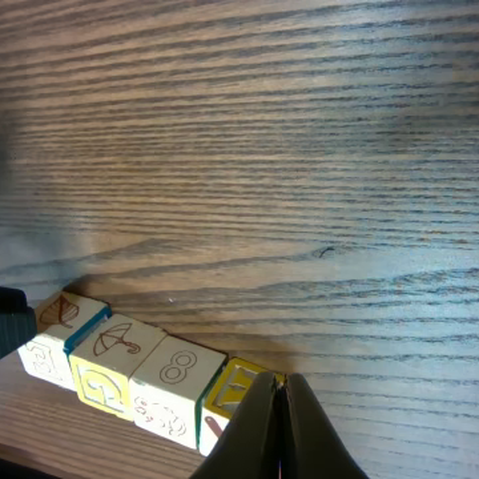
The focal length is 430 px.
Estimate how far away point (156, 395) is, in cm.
17.3
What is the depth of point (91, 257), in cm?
19.4
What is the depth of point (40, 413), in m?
0.282
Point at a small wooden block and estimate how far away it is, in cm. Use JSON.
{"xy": [115, 350], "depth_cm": 18.5}
